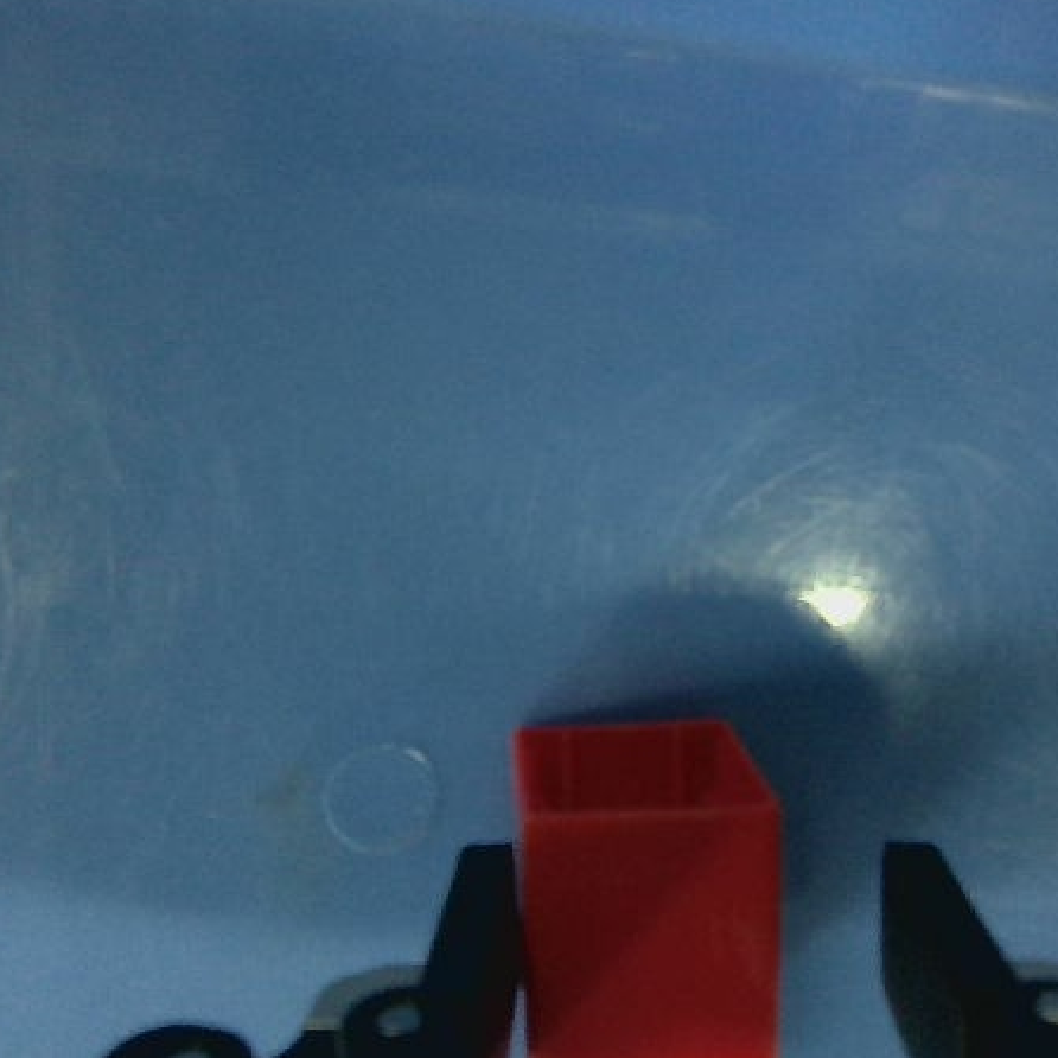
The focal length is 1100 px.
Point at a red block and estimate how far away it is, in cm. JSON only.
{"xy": [648, 821], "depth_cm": 13.2}
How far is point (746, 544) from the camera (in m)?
0.161
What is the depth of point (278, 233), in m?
0.146
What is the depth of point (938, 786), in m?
0.170
